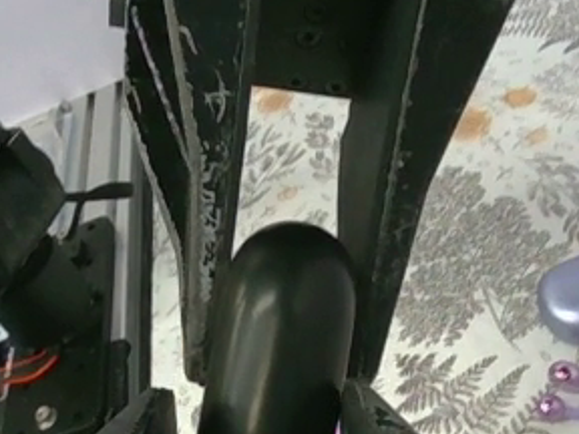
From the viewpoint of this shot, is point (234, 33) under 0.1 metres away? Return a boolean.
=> False
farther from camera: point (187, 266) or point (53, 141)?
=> Point (53, 141)
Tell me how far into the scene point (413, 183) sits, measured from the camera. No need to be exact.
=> 0.16 metres
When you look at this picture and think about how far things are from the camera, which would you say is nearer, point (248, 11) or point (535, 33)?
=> Point (248, 11)
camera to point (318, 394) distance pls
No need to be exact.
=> 0.14 metres
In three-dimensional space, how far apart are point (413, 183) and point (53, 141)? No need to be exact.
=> 0.68 metres
